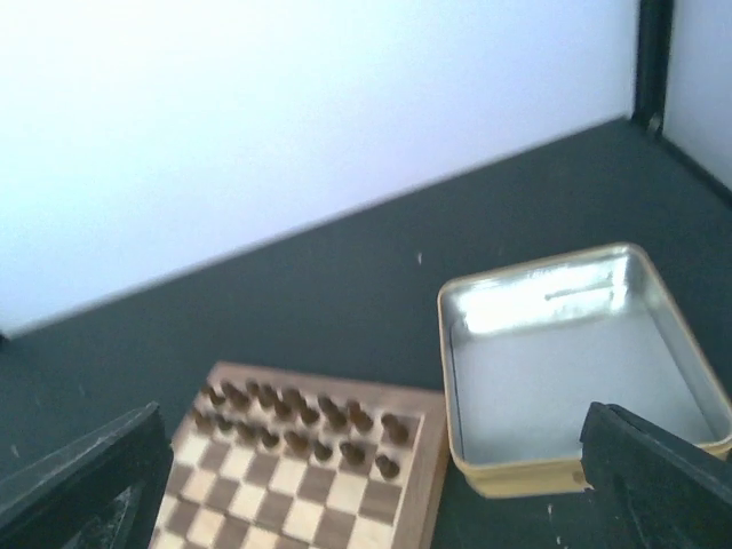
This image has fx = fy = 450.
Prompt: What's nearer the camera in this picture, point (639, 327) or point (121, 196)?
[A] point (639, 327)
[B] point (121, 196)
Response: A

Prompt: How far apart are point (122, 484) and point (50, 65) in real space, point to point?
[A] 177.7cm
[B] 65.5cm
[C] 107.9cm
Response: B

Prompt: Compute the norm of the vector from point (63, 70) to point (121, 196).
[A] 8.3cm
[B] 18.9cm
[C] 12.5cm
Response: B

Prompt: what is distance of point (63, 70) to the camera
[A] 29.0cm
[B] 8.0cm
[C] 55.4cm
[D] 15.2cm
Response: C

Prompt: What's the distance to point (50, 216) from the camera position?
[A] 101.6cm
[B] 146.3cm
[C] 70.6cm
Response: C

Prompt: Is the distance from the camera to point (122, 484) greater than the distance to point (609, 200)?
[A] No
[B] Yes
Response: A

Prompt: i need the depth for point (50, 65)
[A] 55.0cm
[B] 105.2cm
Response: A

